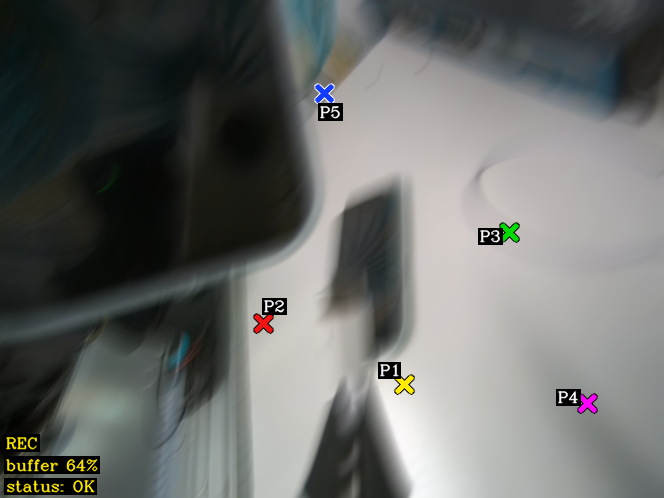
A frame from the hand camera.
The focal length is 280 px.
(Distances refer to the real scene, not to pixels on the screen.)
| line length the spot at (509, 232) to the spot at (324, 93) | 48.7 cm |
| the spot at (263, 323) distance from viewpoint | 32.6 cm |
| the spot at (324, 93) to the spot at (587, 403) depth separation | 43.1 cm |
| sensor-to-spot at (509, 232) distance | 18.9 cm |
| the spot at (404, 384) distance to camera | 19.1 cm |
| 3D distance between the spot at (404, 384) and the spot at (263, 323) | 18.6 cm |
